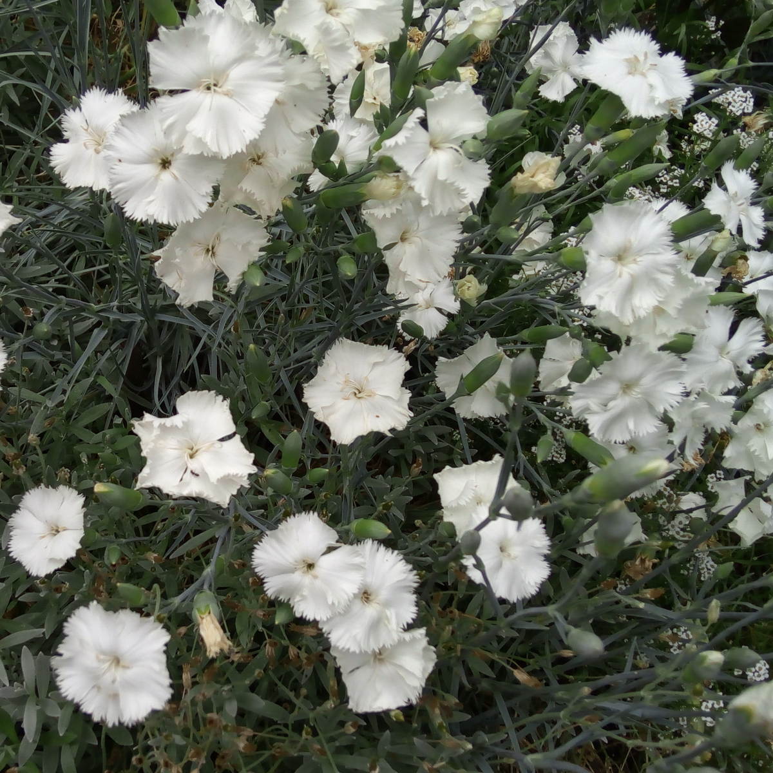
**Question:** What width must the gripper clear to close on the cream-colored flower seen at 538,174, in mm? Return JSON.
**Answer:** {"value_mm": 19}

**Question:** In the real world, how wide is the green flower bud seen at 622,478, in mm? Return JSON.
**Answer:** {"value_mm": 12}

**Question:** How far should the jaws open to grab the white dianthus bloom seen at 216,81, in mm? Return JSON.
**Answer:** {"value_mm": 46}

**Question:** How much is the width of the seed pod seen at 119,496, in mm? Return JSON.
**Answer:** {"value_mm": 7}

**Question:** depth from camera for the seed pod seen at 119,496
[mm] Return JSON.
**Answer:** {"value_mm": 381}

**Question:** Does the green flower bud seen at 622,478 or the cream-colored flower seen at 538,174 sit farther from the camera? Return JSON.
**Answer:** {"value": "cream-colored flower"}

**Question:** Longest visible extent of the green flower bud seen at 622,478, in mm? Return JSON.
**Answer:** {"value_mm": 29}

